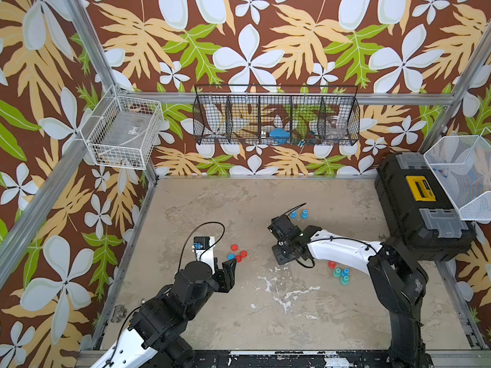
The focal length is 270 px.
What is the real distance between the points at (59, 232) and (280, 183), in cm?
81.2
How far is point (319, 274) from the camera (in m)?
0.940
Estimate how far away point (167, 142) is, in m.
1.121
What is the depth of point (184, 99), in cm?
92.4
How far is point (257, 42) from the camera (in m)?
0.824
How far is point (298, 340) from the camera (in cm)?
81.0
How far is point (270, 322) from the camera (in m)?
0.839
